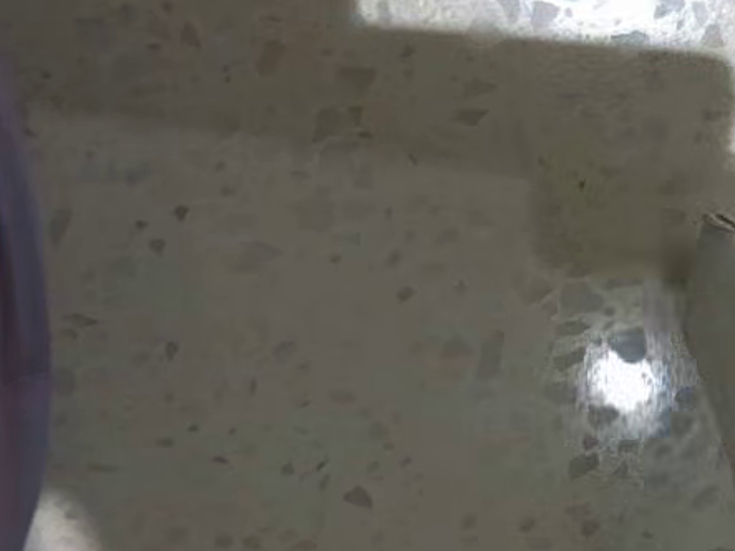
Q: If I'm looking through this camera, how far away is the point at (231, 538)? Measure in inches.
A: 6.1 in
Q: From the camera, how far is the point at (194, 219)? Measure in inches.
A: 5.1 in
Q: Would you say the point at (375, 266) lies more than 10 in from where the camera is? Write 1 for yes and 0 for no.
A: 0
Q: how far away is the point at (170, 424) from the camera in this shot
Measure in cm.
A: 14.5 cm
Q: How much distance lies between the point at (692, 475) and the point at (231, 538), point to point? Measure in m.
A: 0.064 m
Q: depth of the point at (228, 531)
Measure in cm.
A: 15.4 cm
